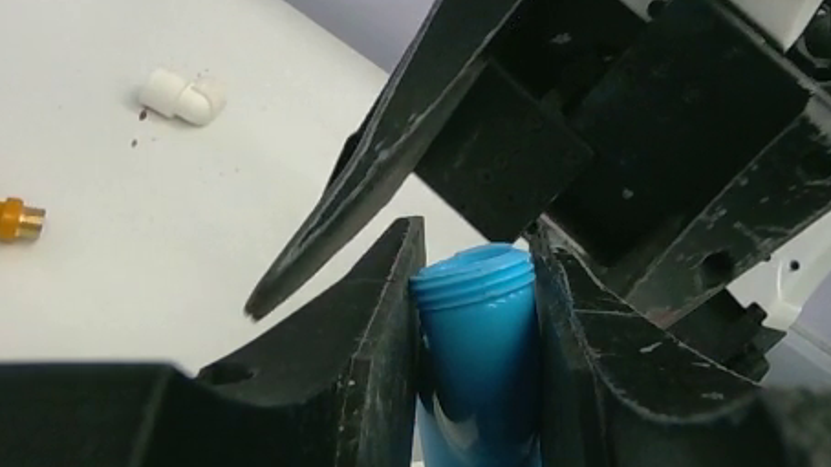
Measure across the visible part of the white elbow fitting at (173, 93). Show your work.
Physical size ≈ 6.5 cm
Endpoints: (145, 86), (222, 107)
Size in the image = √((222 − 145)² + (107 − 86)²) = 80 px
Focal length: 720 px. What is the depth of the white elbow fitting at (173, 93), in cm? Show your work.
Distance from the camera = focal length × physical size ÷ size in the image = 720 × 6.5 ÷ 80 = 58.5 cm
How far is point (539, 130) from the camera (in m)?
0.197
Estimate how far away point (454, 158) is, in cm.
21.3
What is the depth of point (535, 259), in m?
0.121
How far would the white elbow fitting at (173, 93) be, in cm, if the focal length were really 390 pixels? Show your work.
Distance from the camera = focal length × physical size ÷ size in the image = 390 × 6.5 ÷ 80 = 31.7 cm
